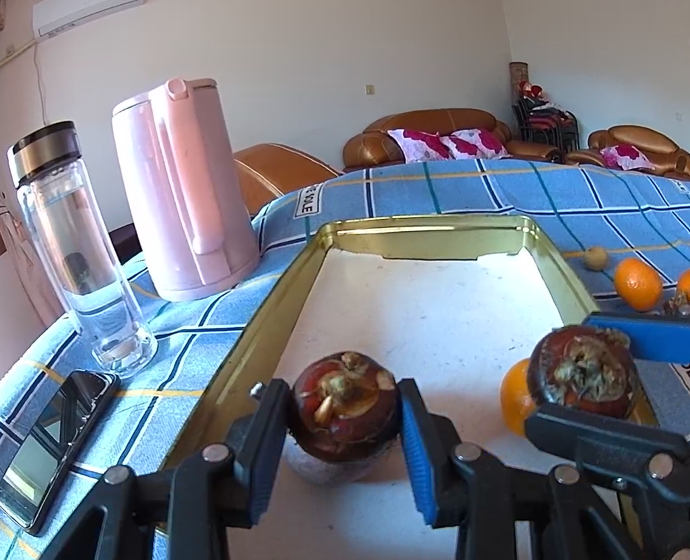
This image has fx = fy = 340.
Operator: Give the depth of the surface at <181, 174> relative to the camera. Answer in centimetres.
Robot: Approximately 24.4 cm.
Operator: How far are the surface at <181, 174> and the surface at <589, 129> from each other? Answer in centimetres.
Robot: Around 450.1 cm, point to point.
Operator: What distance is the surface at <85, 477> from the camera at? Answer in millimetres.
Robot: Its depth is about 143 mm.
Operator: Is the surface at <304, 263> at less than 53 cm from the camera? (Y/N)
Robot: Y.
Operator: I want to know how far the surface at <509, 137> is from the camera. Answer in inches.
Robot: Roughly 123.7 in.
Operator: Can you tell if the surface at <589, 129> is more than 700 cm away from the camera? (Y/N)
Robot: N.
